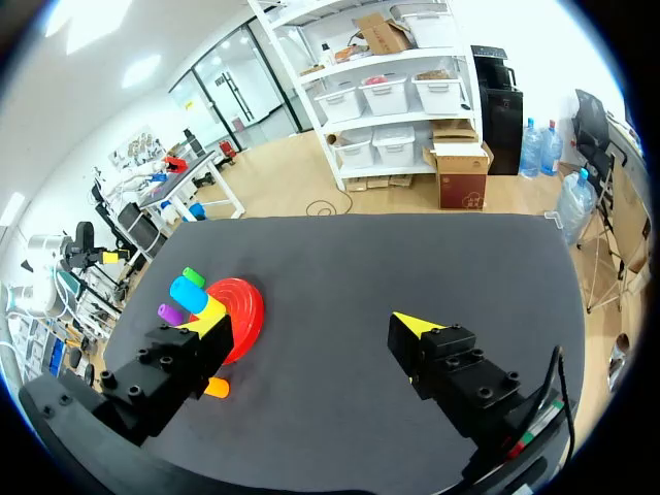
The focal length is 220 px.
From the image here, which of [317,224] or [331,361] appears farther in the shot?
[317,224]

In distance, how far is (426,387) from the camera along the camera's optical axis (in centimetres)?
6.2

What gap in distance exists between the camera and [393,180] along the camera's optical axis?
1.588 m

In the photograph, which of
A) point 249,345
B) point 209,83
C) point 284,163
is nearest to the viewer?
point 249,345

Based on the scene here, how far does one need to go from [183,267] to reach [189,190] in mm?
3003

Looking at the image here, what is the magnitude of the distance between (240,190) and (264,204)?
76.4cm

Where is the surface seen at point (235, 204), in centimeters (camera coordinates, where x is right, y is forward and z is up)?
(-89.2, 221.9, 39.5)

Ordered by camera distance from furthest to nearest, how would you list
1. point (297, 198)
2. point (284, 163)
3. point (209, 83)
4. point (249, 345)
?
1. point (209, 83)
2. point (284, 163)
3. point (297, 198)
4. point (249, 345)

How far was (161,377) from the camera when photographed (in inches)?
1.77

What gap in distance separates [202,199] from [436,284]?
3453 millimetres

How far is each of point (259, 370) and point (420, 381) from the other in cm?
28.4

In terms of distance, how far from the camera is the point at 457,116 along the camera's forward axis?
0.978 meters

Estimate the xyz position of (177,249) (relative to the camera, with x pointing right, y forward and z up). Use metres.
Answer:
(-0.494, 0.655, -0.028)

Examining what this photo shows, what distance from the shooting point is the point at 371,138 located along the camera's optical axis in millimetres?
1509

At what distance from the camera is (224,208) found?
2510mm

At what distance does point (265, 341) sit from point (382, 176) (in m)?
1.631

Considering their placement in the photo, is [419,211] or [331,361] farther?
[419,211]

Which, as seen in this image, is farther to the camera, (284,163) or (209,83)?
(209,83)

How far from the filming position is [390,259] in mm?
332

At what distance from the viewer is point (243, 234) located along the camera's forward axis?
1.775 ft

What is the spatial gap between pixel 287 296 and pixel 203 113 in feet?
17.088

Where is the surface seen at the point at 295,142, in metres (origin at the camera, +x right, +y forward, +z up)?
(-0.364, 3.216, 1.567)

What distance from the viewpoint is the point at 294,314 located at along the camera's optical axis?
33.0 centimetres
